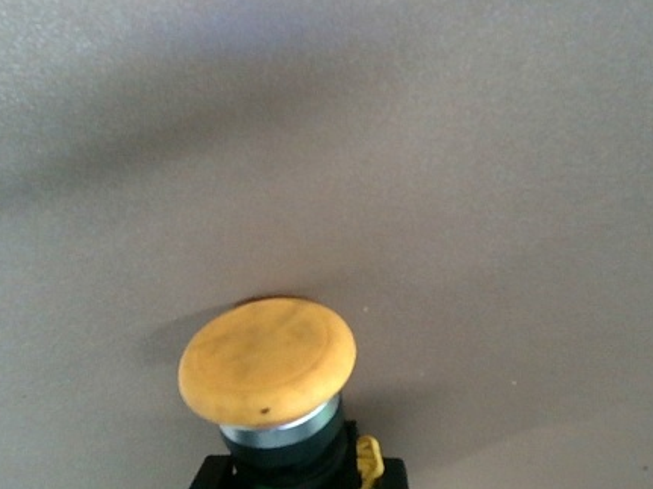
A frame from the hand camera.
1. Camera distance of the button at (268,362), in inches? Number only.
4.8
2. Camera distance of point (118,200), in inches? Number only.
5.1
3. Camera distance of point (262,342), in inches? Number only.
5.0
